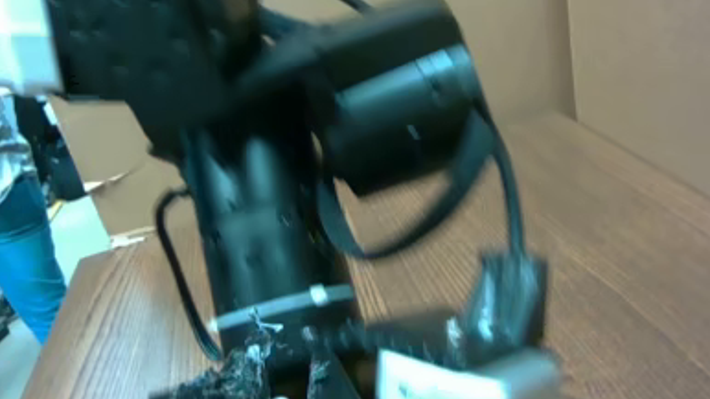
(1) From where this photo was taken, how far away is pixel [19, 385]? Round it. Write numbers in words.
Solution: one hundred ninety-nine centimetres
(2) Taking depth into account, what's the distance between pixel [578, 252] and pixel [690, 70]? Round it. Write numbers in words.
Solution: twenty-three centimetres
(3) How far does pixel [34, 293] lie from the point of view of this shot? Round it. Write numbers in words.
Solution: one hundred forty centimetres
(4) distance camera pixel [94, 370]
Round it. Write numbers in words.
Solution: sixty-seven centimetres
(5) What's the z-distance of pixel [690, 70] from the camera? Round it. Write numbers in words.
Solution: sixty-six centimetres
